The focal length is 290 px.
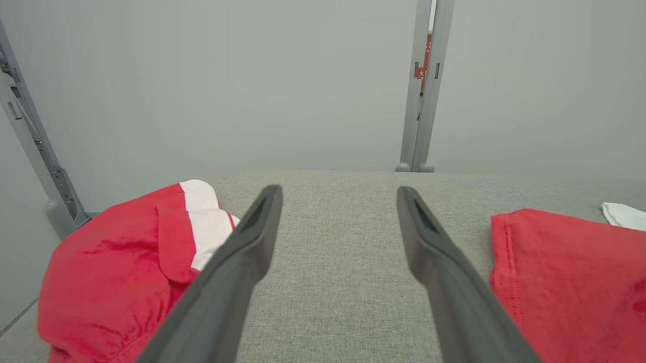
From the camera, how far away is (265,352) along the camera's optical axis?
211 millimetres

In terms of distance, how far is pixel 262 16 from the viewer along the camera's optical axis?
63.7cm

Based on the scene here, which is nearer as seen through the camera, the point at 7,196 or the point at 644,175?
the point at 7,196

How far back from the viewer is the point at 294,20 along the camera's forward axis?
63.9 cm

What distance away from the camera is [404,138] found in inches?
29.99

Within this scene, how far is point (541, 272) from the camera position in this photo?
228 millimetres

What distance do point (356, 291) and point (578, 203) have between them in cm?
33.6

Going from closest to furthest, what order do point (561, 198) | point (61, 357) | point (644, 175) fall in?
point (61, 357) → point (561, 198) → point (644, 175)

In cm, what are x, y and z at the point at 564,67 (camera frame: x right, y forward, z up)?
(57.3, 65.4, 27.3)

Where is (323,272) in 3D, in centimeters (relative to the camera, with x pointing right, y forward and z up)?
(0.1, 27.1, -8.6)

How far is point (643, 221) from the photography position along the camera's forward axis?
12.81 inches

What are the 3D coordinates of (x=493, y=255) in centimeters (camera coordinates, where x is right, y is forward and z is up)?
(17.0, 28.3, -7.4)

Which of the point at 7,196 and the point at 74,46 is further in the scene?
the point at 74,46

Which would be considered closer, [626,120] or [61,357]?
[61,357]

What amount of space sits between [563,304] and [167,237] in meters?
0.337

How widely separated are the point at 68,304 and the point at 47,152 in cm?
84.8

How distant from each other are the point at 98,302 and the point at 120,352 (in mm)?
50

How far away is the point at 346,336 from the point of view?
0.218 meters

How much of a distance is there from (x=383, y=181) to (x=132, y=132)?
27.47 inches

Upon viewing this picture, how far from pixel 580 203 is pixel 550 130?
0.472 m

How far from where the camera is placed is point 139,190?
2.810ft

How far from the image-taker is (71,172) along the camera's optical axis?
834 millimetres

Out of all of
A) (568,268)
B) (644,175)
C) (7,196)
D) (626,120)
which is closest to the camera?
(568,268)
